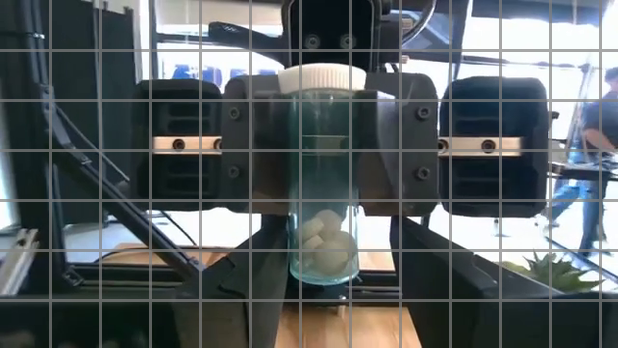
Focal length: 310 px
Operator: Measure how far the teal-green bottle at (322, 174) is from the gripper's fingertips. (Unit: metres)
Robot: 0.025
